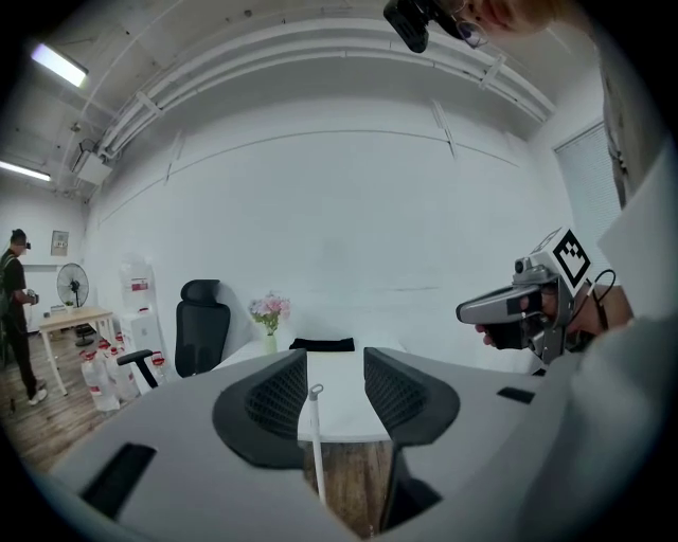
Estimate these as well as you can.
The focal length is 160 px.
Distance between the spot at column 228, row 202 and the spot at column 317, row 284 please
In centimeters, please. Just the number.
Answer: 86.3
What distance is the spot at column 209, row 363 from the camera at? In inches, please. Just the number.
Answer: 29.4
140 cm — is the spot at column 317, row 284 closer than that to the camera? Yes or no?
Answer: yes
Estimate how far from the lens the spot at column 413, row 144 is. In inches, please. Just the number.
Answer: 35.9
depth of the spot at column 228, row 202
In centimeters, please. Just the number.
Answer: 95.5
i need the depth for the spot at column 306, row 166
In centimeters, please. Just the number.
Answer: 93.2
